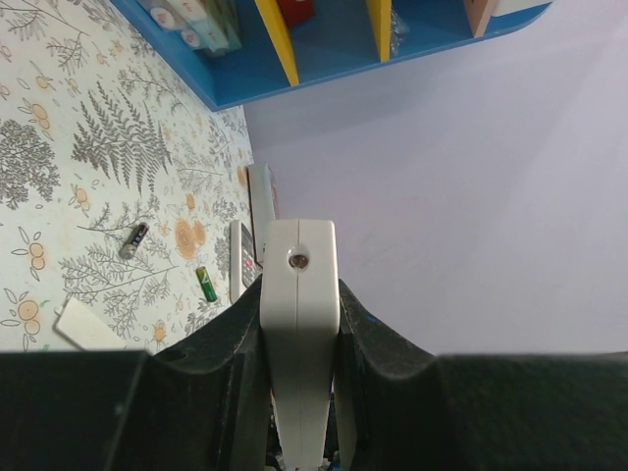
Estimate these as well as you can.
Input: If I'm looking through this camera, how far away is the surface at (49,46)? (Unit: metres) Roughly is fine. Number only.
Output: 0.28
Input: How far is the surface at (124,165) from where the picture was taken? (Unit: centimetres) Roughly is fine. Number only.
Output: 34
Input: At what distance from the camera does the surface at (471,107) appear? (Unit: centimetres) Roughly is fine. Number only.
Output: 77
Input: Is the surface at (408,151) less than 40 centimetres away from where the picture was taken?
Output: no
